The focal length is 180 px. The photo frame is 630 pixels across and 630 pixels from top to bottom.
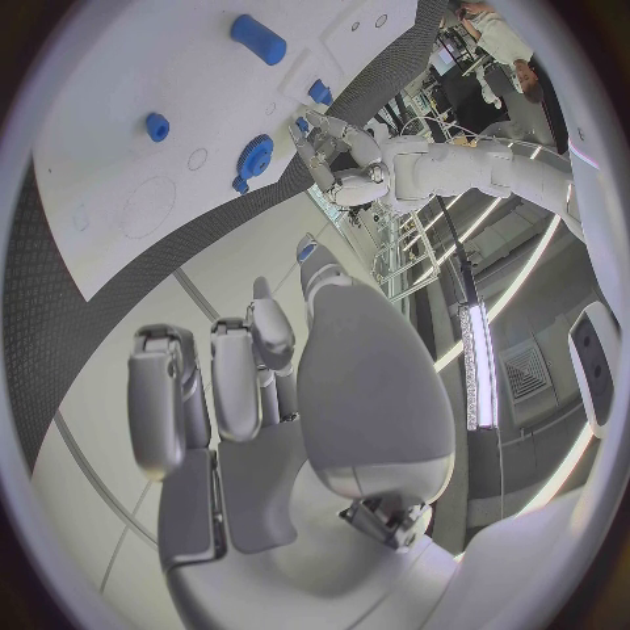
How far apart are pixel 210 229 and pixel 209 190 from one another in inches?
4.26

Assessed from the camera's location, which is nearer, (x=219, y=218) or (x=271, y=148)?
(x=271, y=148)

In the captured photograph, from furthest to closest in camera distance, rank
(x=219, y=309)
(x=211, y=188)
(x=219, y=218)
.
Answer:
(x=219, y=309)
(x=219, y=218)
(x=211, y=188)

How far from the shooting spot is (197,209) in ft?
0.685

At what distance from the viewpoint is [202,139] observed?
12.4 cm

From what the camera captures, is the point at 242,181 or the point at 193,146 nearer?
the point at 193,146

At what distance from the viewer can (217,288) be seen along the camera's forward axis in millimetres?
961

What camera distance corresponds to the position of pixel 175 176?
0.427ft

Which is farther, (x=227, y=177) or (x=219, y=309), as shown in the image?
(x=219, y=309)

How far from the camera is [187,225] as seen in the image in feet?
0.710

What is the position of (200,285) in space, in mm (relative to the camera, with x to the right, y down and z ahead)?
(-618, -132, 893)

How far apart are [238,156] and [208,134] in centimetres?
7.6

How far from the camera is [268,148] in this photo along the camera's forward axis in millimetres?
214

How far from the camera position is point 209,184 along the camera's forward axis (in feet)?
0.626

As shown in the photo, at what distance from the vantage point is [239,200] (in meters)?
0.310

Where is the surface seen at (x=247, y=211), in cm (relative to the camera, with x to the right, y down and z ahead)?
(-15.2, -20.5, 39.7)

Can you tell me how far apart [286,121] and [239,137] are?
8.8 cm

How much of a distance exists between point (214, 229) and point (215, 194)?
4.01 inches

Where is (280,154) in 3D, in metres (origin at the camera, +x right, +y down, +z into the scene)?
(-0.053, -0.244, 0.281)

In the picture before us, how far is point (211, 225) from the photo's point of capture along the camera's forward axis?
28.8 cm

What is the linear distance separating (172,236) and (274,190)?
31.1 centimetres

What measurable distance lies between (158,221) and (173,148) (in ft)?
0.264

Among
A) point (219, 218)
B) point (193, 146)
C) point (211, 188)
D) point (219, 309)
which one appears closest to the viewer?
point (193, 146)
